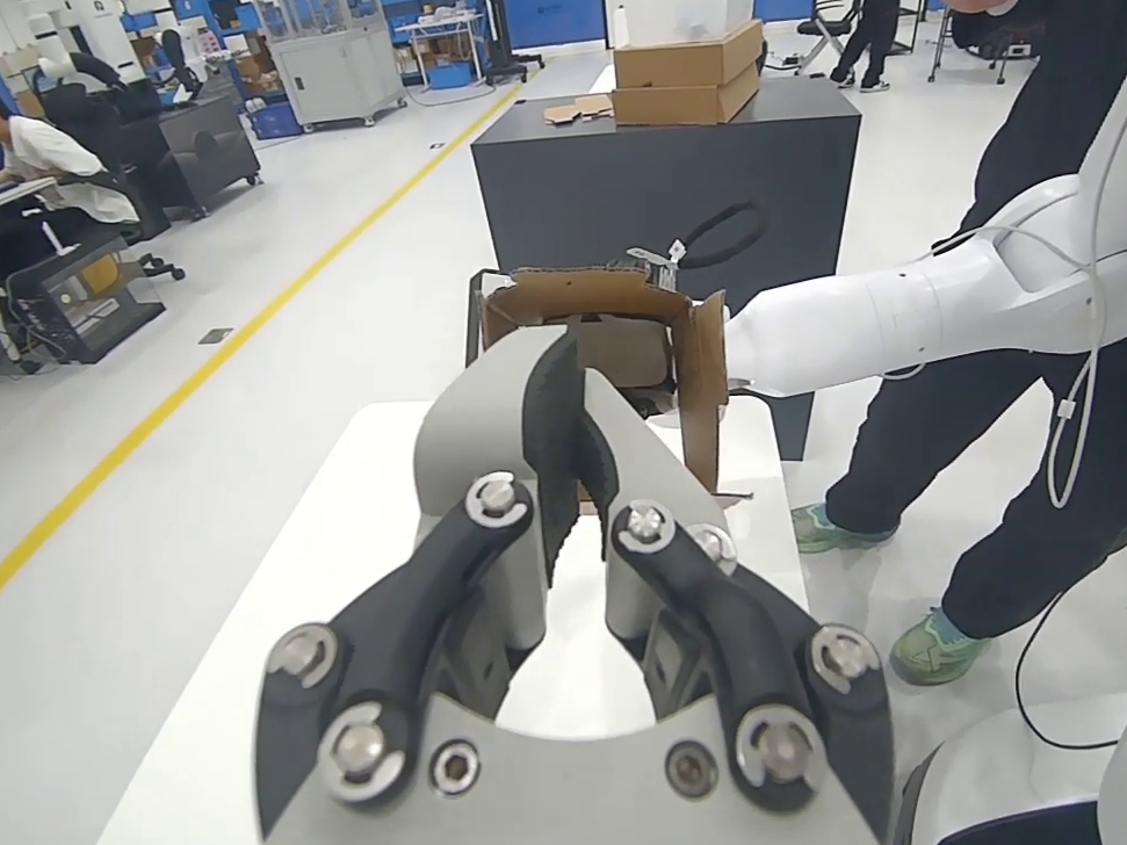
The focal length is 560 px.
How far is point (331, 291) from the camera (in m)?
2.605
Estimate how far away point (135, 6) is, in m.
3.532
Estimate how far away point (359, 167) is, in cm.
412.1
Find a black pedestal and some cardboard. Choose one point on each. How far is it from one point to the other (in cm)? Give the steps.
Black pedestal: at (569, 195), depth ≈ 111.6 cm
Cardboard: at (636, 106), depth ≈ 103.8 cm
Difference in the image plane ≈ 19.4 cm
Depth difference = 111.6 - 103.8 = 7.8 cm
Straight-line distance = √(difference in the image plane² + depth difference²) = √(19.4² + 7.8²) = 20.9 cm
